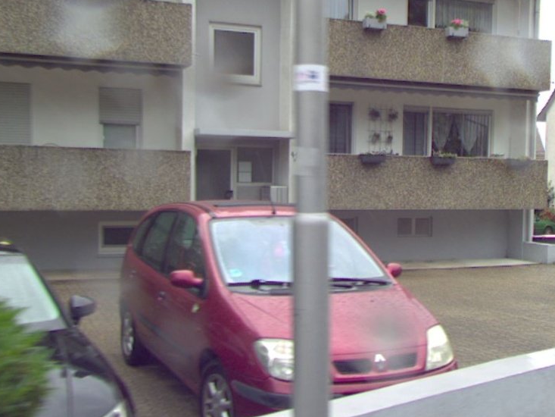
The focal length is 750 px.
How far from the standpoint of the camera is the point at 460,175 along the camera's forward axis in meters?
17.1

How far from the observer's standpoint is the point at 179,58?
14.7 meters

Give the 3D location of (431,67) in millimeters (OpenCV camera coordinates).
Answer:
(3418, -3012, 16670)

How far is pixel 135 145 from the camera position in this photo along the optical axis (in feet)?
53.2

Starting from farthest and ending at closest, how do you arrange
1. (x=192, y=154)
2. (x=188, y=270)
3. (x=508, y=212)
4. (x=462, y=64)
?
(x=508, y=212) > (x=462, y=64) > (x=192, y=154) > (x=188, y=270)

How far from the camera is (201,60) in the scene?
16.5 m

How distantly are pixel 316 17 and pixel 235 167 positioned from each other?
47.9ft

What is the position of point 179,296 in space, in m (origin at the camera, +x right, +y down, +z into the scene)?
(-0.76, 0.65, 5.82)

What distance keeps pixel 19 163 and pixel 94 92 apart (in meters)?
2.66

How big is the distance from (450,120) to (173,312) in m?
17.5

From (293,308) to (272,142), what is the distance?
1243 centimetres

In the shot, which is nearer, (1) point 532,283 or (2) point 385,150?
(1) point 532,283

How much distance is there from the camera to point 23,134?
1538 cm

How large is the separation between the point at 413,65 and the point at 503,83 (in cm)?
242

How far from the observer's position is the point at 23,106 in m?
15.3

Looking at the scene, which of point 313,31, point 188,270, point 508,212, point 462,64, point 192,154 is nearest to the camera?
point 313,31

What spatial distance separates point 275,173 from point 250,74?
2.21 metres

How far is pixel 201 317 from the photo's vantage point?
524 cm

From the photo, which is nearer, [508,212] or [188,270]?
[188,270]

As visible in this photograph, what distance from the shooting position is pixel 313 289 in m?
5.31

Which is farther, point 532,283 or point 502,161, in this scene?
point 502,161

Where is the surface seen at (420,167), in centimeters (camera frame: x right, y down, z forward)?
(320, -87, 1671)

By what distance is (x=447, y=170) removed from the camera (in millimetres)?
16930
